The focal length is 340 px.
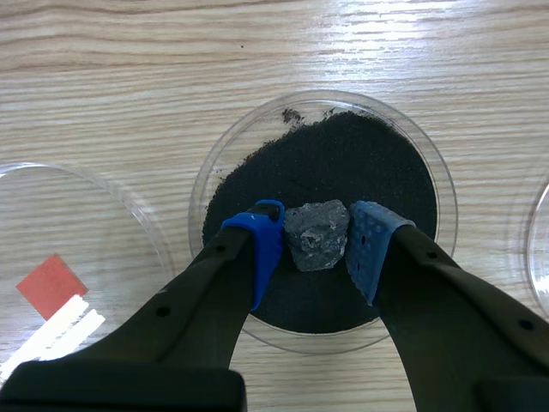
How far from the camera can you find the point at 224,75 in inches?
4.76

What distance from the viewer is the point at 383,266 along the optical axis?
0.11 metres

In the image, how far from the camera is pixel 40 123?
122mm

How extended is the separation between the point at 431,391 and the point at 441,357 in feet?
0.04

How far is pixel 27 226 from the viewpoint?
12.8cm

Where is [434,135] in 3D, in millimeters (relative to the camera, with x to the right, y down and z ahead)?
(58, -29, 125)

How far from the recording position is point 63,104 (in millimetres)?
122

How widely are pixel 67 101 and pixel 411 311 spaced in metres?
0.14

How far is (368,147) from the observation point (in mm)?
123

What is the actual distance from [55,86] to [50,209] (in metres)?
0.04

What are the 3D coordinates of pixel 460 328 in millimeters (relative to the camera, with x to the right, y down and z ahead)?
(42, 27, 78)

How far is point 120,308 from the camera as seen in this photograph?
133mm

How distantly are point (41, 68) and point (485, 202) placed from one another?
171 mm

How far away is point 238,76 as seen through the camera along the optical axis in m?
0.12

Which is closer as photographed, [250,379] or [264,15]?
[264,15]

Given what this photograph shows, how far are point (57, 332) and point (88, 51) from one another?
0.357ft

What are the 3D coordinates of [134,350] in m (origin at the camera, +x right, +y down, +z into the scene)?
(-0.027, 0.026, 0.064)

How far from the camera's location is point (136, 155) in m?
0.12

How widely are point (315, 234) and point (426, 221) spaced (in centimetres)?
4.2
